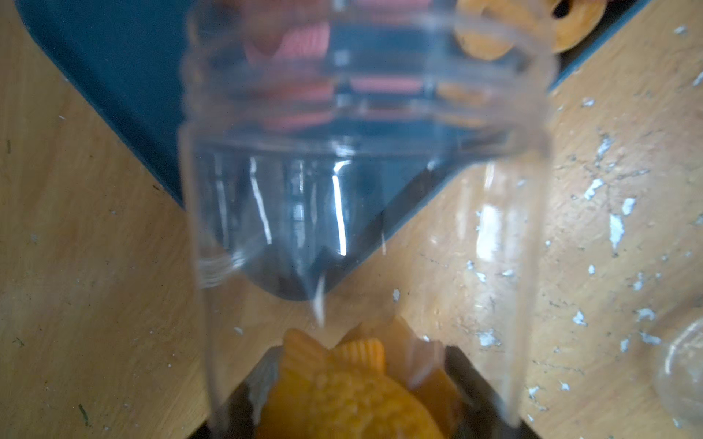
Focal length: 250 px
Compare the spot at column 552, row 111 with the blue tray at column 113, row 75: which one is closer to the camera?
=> spot at column 552, row 111
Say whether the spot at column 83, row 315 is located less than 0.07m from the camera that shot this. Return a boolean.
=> false
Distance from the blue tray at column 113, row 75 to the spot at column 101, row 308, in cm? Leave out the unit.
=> 14.1
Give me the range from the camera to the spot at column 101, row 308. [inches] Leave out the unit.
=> 6.6
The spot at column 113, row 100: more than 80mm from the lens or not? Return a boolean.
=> true
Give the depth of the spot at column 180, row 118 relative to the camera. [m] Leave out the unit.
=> 0.127
